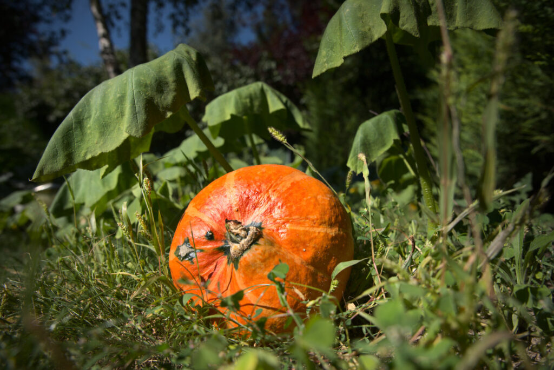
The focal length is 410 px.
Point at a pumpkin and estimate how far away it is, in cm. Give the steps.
Pixel: (262, 243)
Endpoints: (169, 262), (350, 223)
Span in pixels = sqrt((350 - 169)^2 + (262 - 223)^2) = 185 px
Actual span ≈ 24.4 cm
Distance from the camera = focal length * actual span / span in pixels = 410 * 24.4 / 185 = 54.1 cm
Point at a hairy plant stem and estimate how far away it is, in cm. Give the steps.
Pixel: (411, 128)
Endpoints: (388, 30), (435, 226)
Span in pixels = sqrt((435 - 388)^2 + (226 - 30)^2) = 202 px
Actual span ≈ 33.1 cm
Distance from the camera = focal length * actual span / span in pixels = 410 * 33.1 / 202 = 67.2 cm
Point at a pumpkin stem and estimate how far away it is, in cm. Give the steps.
Pixel: (240, 237)
Endpoints: (235, 260), (242, 224)
Span in pixels = sqrt((242 - 235)^2 + (260 - 224)^2) = 37 px
Actual span ≈ 4.7 cm
Distance from the camera = focal length * actual span / span in pixels = 410 * 4.7 / 37 = 52.1 cm
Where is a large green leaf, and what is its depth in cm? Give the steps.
Pixel: (125, 114)
Endpoints: (32, 177), (204, 62)
Span in pixels = sqrt((204 - 32)^2 + (177 - 62)^2) = 207 px
Actual span ≈ 29.6 cm
Distance from the camera = focal length * actual span / span in pixels = 410 * 29.6 / 207 = 58.6 cm
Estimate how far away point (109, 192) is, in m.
0.877
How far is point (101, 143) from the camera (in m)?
0.589
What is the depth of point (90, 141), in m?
0.595
